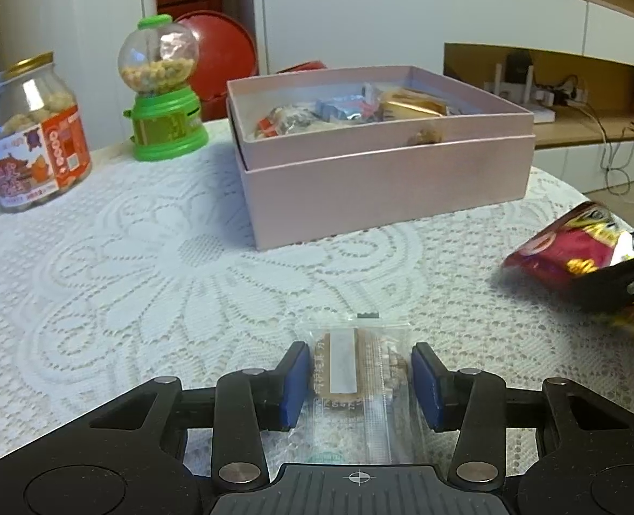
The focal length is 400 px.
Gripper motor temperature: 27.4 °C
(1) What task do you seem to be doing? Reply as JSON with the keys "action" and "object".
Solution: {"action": "grasping", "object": "small clear-wrapped snack packet"}
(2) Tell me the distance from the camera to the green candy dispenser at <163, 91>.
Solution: around 36.5 centimeters
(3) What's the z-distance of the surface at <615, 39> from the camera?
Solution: around 97.1 centimeters
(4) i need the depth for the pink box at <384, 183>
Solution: around 23.5 centimeters
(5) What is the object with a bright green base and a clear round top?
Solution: A toy candy dispenser
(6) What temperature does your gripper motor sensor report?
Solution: 27.4 °C
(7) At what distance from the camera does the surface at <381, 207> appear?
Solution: around 24.3 centimeters
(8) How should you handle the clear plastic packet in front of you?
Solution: Grip it gently to avoid crushing the contents
